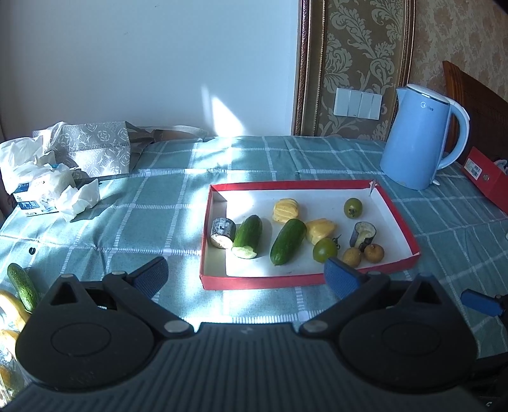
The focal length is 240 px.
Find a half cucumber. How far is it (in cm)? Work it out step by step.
Pixel: (248, 236)
Edges: (236, 234), (259, 239)
Span in pixels = √((259 − 236)² + (239 − 234)²) = 24 px
Physical span ≈ 3.2 cm
Distance from the camera = focal length × physical span ÷ span in pixels = 240 × 3.2 ÷ 24 = 32.0 cm
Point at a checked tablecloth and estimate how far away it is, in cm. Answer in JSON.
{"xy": [152, 222], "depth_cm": 37.3}
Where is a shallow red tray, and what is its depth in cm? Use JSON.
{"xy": [267, 280], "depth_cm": 26.4}
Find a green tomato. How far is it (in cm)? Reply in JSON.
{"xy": [324, 249], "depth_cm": 29.5}
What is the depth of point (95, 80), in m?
0.60
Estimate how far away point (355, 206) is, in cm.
36.3
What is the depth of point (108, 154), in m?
0.46
